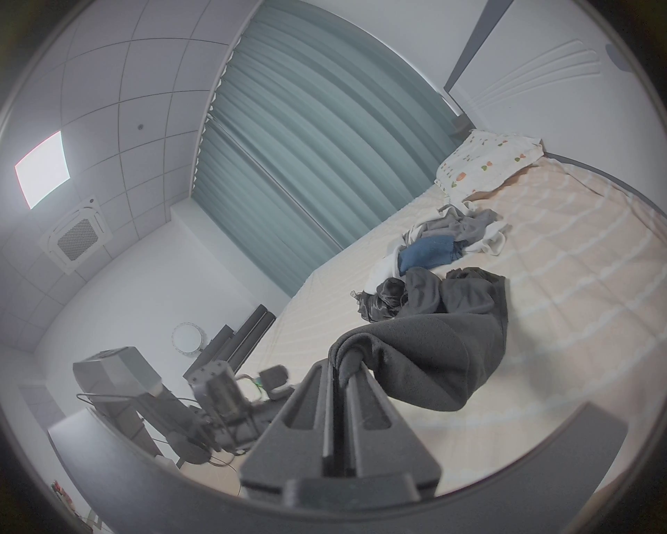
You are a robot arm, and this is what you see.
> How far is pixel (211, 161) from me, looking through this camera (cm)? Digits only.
207.5
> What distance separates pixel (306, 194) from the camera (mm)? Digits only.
1901
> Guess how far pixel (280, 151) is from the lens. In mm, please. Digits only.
1677
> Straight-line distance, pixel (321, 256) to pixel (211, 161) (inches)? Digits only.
84.0
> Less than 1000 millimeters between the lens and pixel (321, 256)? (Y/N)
N
